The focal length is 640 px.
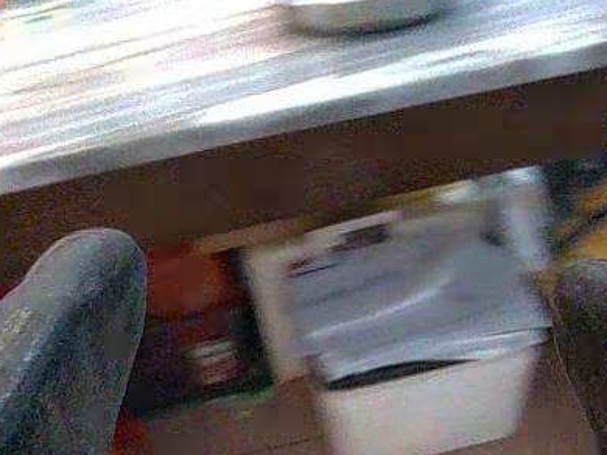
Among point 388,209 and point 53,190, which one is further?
point 388,209

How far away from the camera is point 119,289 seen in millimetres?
89

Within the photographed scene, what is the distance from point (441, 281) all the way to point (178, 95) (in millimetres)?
591

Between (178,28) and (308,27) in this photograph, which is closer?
(308,27)

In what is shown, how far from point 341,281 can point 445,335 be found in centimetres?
16.8

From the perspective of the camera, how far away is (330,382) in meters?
0.839

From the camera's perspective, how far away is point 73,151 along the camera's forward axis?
0.342 metres

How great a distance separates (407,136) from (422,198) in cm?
63.8

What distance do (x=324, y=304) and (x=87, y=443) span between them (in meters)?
0.805

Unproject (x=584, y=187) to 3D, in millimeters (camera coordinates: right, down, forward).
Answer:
(416, -59, 920)

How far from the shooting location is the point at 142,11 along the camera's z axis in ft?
1.915

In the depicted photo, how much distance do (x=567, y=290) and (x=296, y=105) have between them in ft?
0.868

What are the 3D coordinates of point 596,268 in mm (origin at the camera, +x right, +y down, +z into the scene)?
(44, 6, 92)

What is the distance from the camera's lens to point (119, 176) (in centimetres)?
35.8

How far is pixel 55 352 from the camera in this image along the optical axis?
0.068 m

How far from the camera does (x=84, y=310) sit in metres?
0.075

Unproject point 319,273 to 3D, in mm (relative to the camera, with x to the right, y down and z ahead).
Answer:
(25, 68, 930)

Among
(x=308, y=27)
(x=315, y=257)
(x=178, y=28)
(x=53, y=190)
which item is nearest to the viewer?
(x=53, y=190)

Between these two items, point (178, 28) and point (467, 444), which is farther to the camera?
point (467, 444)

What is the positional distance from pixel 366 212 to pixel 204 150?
0.625 m

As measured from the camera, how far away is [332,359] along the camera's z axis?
0.823 metres

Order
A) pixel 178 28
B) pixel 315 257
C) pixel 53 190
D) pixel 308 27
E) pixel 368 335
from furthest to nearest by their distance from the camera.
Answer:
pixel 315 257, pixel 368 335, pixel 178 28, pixel 308 27, pixel 53 190

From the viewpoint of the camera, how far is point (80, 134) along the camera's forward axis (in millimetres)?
358
